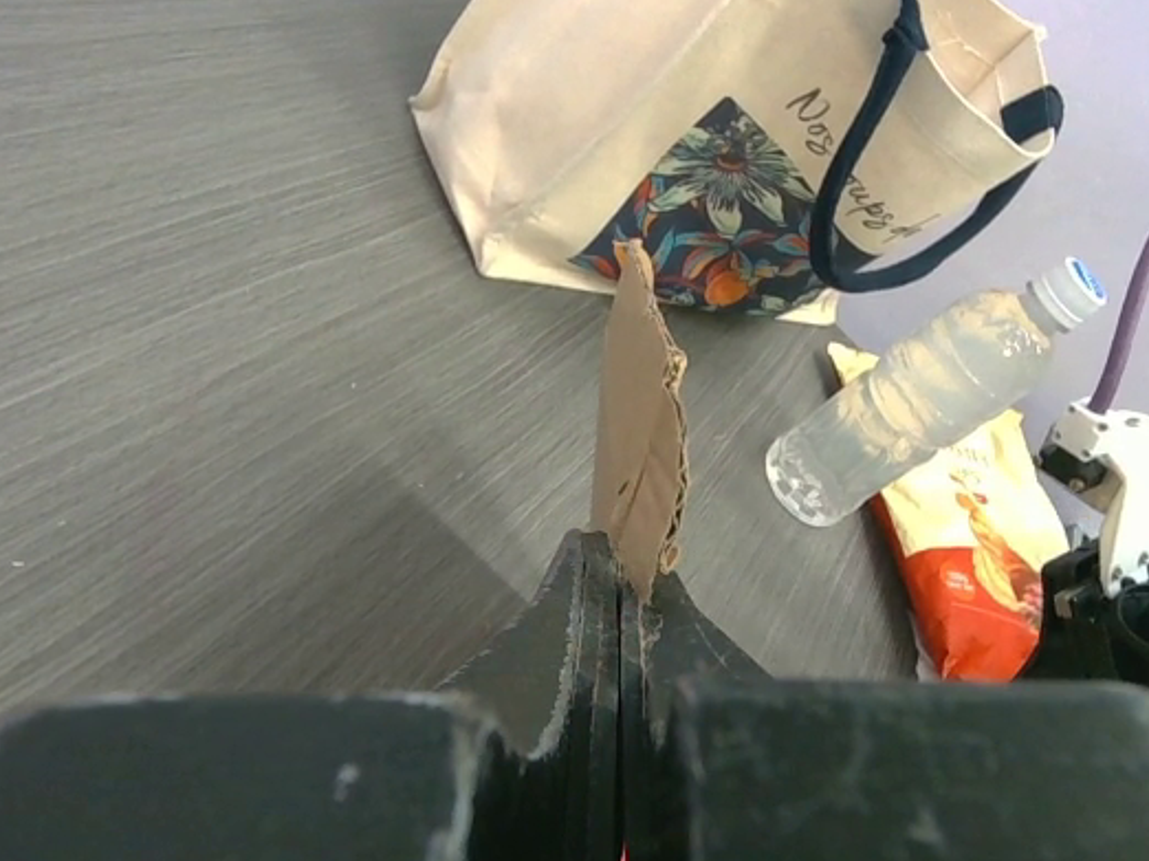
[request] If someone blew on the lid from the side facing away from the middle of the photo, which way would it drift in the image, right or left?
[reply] left
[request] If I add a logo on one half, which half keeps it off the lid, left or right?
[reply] left
